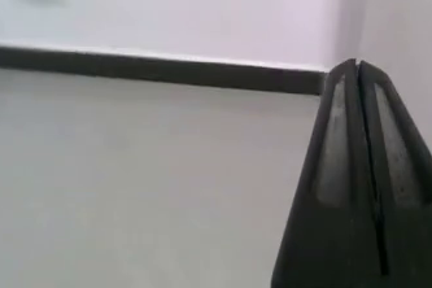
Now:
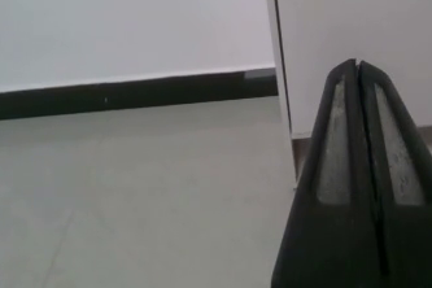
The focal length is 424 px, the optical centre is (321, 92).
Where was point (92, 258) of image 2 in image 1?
[136, 229]
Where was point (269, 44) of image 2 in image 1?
[319, 48]
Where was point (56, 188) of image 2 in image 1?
[107, 153]
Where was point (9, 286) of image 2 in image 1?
[64, 240]
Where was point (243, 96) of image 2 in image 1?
[287, 91]
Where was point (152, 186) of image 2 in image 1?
[193, 168]
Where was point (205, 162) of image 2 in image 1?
[244, 153]
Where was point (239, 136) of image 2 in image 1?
[278, 133]
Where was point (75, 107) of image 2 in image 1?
[130, 73]
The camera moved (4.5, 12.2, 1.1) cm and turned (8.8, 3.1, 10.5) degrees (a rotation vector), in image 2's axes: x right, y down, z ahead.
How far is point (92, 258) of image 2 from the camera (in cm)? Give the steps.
Same point in image 1: (136, 229)
Lens distortion: small
With the camera's turn undone = (136, 229) rotated by (-8.8, -3.1, -10.5) degrees = (131, 348)
Shift in y = 348 - 258 = 90 px
Pixels from centre = 348 - 92 = 256 px
Depth = (focal length * move down - pixels from centre * move ahead) / shift = (424 * 12.2 - 256 * 1.1) / 90 = (5172.8 - 281.6) / 90 = 4891.2 / 90 = 54.3 cm
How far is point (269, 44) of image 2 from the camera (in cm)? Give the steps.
Same point in image 1: (319, 48)
Lens distortion: small
With the camera's turn undone = (319, 48) rotated by (-8.8, -3.1, -10.5) degrees = (294, 116)
Shift in y = 116 - 44 = 72 px
Pixels from centre = 116 - 92 = 24 px
Depth = (focal length * move down - pixels from centre * move ahead) / shift = (424 * 12.2 - 24 * 1.1) / 72 = (5172.8 - 26.4) / 72 = 5146.4 / 72 = 71.5 cm
